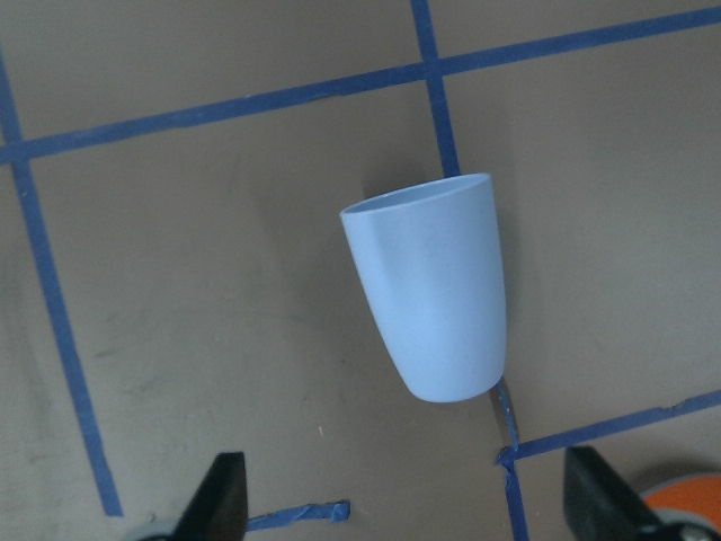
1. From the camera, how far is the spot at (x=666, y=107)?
Estimated at 31.9 centimeters.
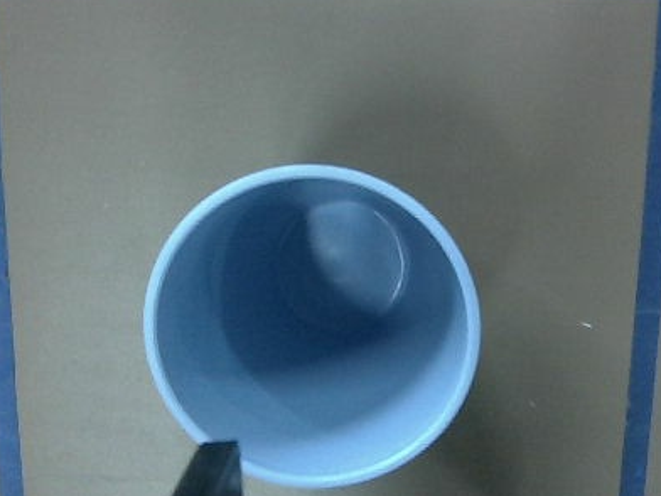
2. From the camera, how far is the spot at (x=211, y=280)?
Estimated at 23.1 centimeters.
